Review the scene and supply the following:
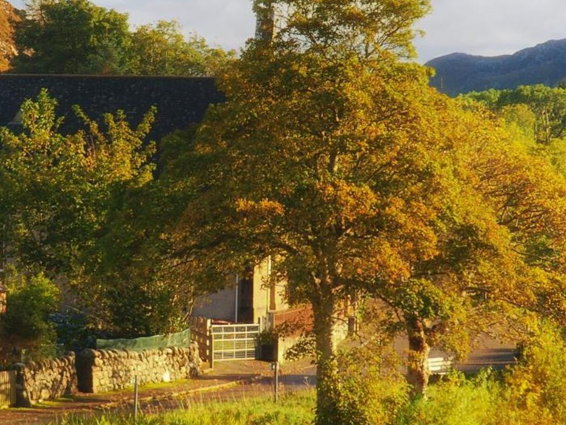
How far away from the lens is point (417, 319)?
34.1m

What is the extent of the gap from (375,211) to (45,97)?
24658mm

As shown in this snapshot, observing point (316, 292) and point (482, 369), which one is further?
point (482, 369)

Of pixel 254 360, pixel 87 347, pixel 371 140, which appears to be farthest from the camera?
pixel 254 360

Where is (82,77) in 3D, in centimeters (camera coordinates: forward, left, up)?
(6125, 1014, 684)

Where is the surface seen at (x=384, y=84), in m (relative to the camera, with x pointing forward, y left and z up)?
(30.92, -2.55, 3.21)

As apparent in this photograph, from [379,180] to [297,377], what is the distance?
39.9ft

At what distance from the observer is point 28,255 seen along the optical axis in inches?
1730

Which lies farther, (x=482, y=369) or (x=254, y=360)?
(x=254, y=360)

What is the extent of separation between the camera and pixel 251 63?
1233 inches

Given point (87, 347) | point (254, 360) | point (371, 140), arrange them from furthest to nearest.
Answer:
point (254, 360)
point (87, 347)
point (371, 140)

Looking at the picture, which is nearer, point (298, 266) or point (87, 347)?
point (298, 266)

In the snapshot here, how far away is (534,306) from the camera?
119ft

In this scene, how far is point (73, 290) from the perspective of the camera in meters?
43.9

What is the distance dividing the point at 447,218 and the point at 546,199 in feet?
12.5

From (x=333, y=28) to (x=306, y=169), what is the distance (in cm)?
364

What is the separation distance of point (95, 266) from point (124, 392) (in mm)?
4393

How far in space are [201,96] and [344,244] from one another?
91.8 feet

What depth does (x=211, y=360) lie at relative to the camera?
4442 centimetres

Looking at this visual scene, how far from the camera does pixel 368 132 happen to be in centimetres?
3083

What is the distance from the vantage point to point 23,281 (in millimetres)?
42842

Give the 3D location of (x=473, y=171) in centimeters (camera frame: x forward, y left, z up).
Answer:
(3563, -546, 120)

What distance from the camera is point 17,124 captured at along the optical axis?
58.3 m
